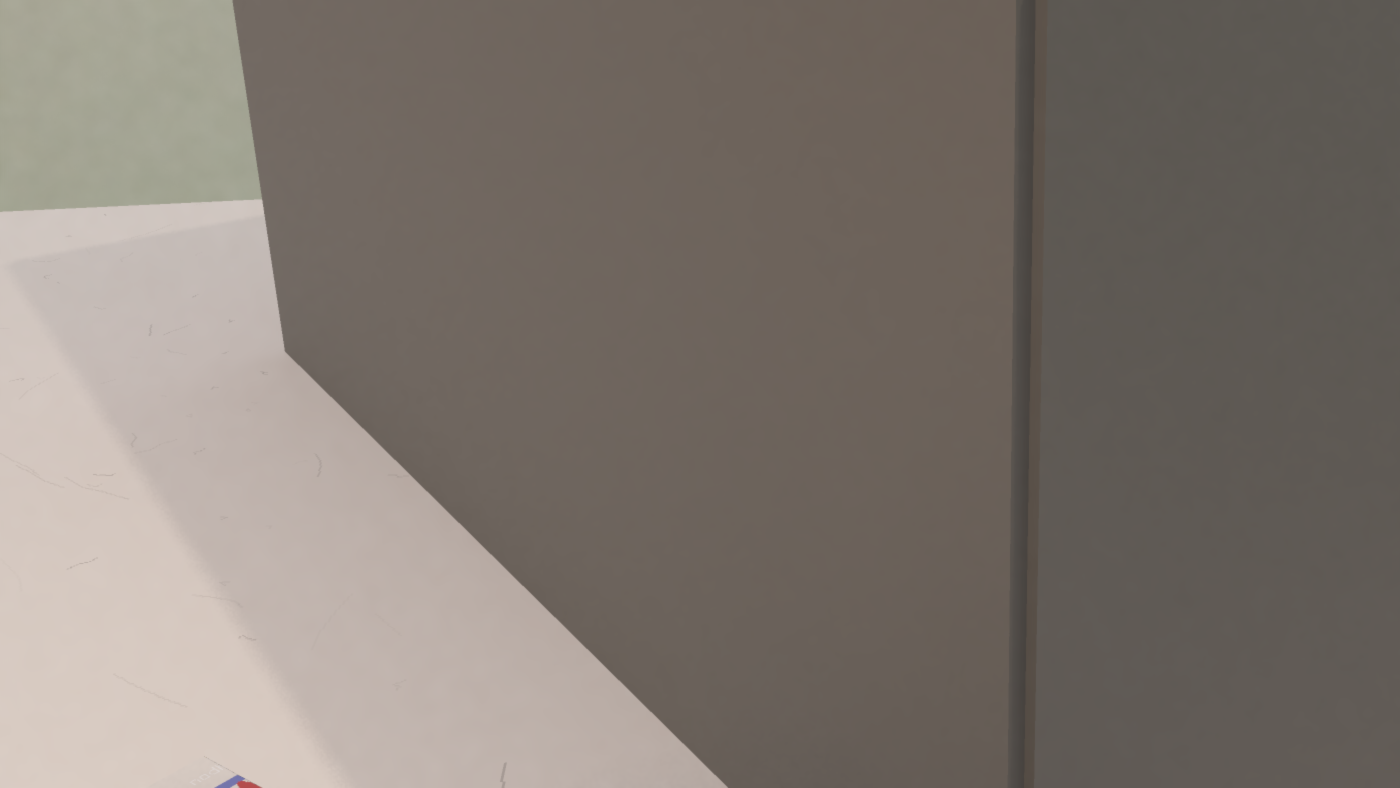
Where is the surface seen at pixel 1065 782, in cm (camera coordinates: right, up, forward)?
(6.2, -6.6, 30.6)

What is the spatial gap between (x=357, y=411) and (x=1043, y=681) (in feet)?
1.232

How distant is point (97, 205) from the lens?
2.348 m

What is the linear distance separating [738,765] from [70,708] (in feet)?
0.587

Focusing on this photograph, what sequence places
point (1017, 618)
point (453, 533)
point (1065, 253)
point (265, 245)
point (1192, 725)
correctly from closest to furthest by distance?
point (1065, 253), point (1017, 618), point (1192, 725), point (453, 533), point (265, 245)

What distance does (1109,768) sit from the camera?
310 mm

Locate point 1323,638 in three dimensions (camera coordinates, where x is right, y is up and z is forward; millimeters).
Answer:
(114, -45, 328)

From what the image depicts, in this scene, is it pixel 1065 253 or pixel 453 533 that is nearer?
pixel 1065 253

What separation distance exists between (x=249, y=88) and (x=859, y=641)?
0.407m

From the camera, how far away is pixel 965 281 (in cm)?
28.1

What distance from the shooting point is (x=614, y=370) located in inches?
16.27

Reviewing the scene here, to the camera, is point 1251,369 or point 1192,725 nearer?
point 1251,369

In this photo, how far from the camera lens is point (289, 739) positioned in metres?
0.438

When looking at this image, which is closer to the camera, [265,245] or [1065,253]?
[1065,253]

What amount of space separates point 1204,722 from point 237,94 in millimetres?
2223

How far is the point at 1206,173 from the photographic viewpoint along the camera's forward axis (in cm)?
27.8

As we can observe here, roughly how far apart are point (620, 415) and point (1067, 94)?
0.585ft

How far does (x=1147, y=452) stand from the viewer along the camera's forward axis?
11.45 inches

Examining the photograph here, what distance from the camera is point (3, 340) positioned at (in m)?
0.733

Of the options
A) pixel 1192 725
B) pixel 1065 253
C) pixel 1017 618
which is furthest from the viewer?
pixel 1192 725

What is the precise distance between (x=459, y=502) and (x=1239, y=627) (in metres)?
0.283

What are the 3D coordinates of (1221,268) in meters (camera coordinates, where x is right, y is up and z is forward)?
(0.083, 0.020, 0.286)

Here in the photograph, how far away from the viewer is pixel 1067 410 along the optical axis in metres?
0.279
